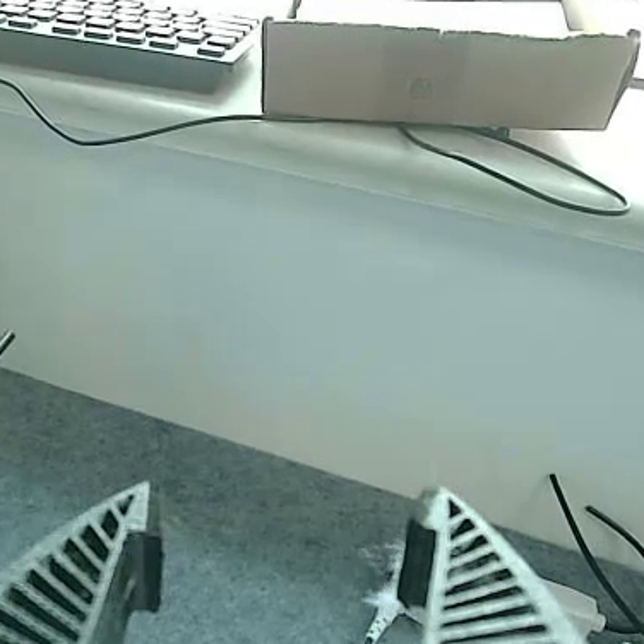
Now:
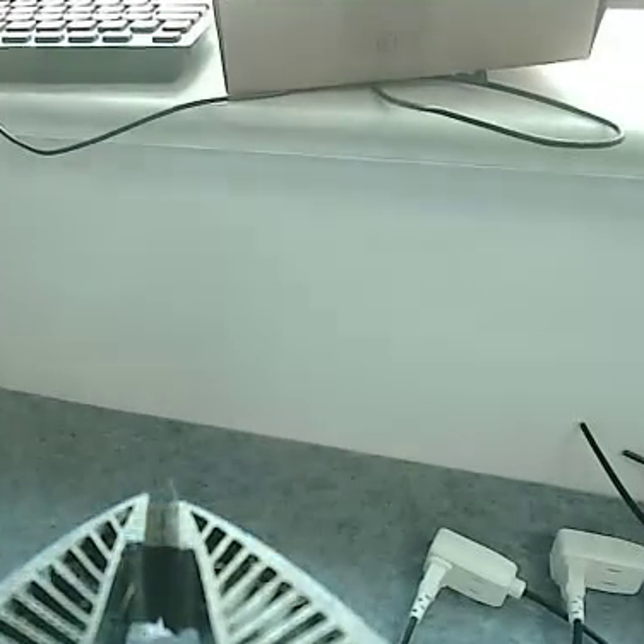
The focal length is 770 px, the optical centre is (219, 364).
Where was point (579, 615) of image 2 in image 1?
out of view
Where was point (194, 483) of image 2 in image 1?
[172, 483]
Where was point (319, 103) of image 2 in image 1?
[348, 135]
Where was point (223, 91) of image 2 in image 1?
[259, 110]
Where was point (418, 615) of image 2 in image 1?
[374, 637]
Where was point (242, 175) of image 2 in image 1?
[263, 192]
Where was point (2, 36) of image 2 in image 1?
[52, 26]
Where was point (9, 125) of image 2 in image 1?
[48, 112]
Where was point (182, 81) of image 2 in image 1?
[221, 94]
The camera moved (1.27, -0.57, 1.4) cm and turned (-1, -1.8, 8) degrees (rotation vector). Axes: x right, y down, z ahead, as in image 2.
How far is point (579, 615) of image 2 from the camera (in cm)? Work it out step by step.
Same point in image 1: out of view, so can't triangulate
Depth by eye ≈ 43.7 cm
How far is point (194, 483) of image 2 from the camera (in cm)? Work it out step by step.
Same point in image 1: (172, 483)
Lens distortion: small
With the camera's turn undone = (172, 483) rotated by (1, 1.8, -8) degrees = (212, 473)
Disparity in x = 212 - 194 = 18 px
Pixels from centre = 212 - 219 = -7 px
Depth = (focal length · move right - pixels from centre · move ahead) / disparity = (770 · 1.27 - (-7) · 1.4) / 18 = (977.9 - (-9.8)) / 18 = 987.7 / 18 = 54.9 cm
